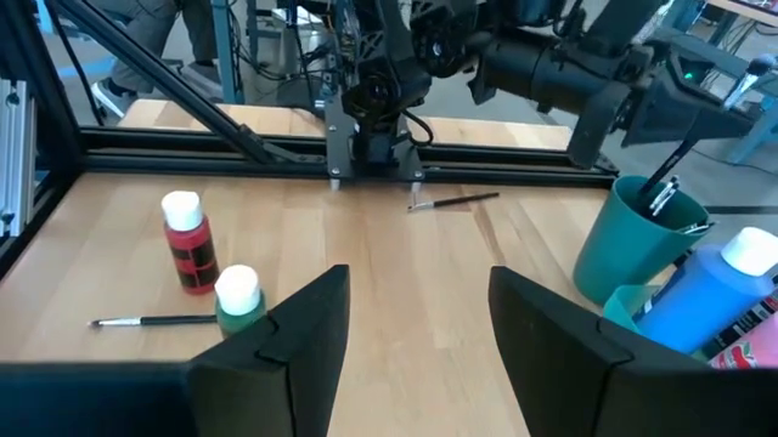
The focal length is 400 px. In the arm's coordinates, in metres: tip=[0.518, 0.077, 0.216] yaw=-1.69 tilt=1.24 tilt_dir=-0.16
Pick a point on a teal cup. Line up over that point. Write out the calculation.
Teal cup: at (620, 248)
Going straight down, the gripper lands: below the image
Gap right in the image: about 0.228 m
Gap up in the image: about 0.191 m
Image right, in the arm's axes = (cos(yaw), sin(yaw)) = (cos(-1.69), sin(-1.69)) = (-0.119, -0.993)
Image up, in the arm's axes = (-sin(yaw), cos(yaw)) = (0.993, -0.119)
Move = gap right * image right + gap up * image up = 0.228 * (-0.119, -0.993) + 0.191 * (0.993, -0.119) = (0.163, -0.249) m
New position = tip + move = (0.518, 0.077) + (0.163, -0.249) = (0.681, -0.172) m
Distance to move = sqrt(0.163^2 + (-0.249)^2) = 0.298 m
Lined up before the move (within 0.02 m)? 0.298 >= 0.02, so no
